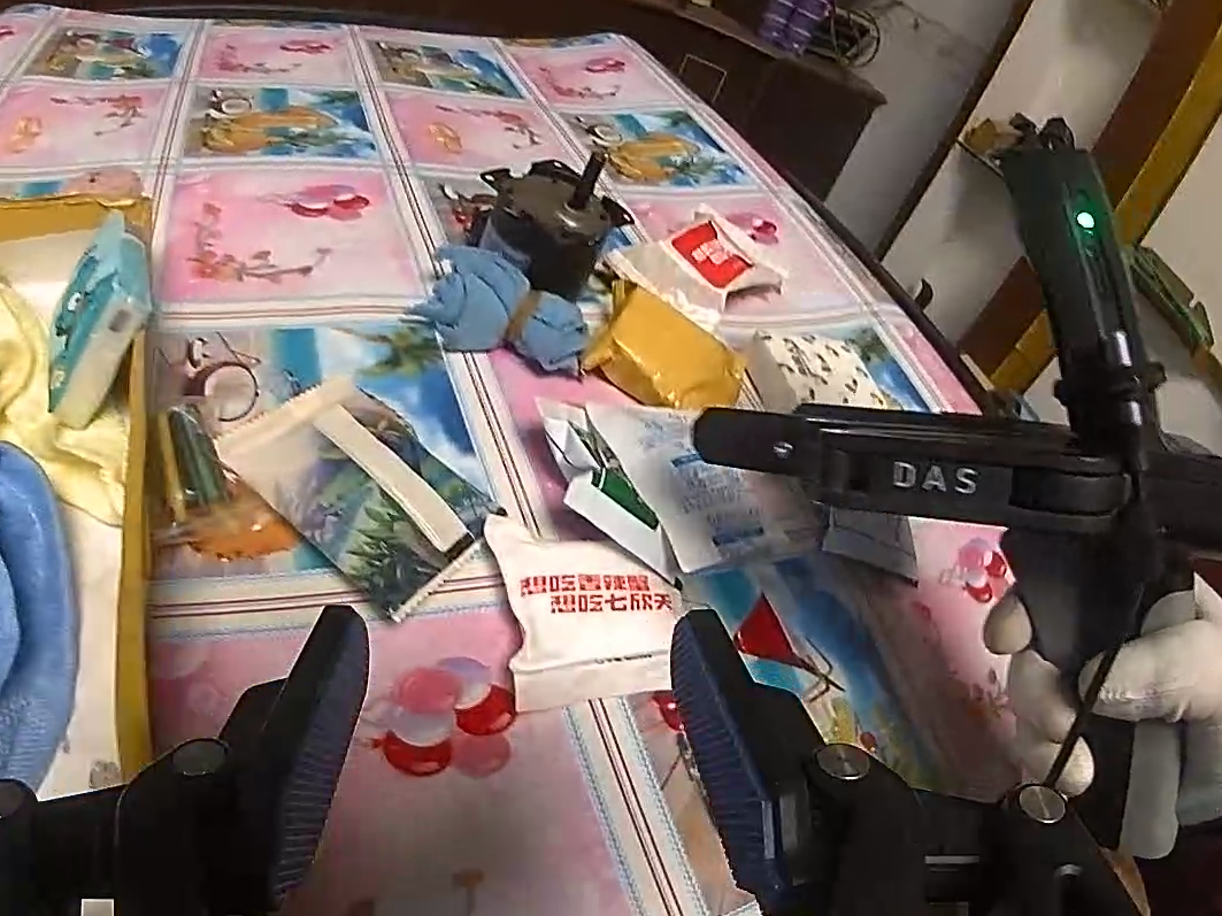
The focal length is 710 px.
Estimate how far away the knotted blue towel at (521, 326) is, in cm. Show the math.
Physical size ≈ 7.3 cm
Edge pixels: (436, 282), (580, 356)
Size in pixels = √((580 − 436)² + (356 − 282)²) = 162 px
Depth = focal length × physical size / size in pixels = 710 × 7.3 / 162 = 32.0 cm
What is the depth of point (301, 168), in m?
0.39
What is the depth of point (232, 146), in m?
0.39
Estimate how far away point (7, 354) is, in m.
0.21
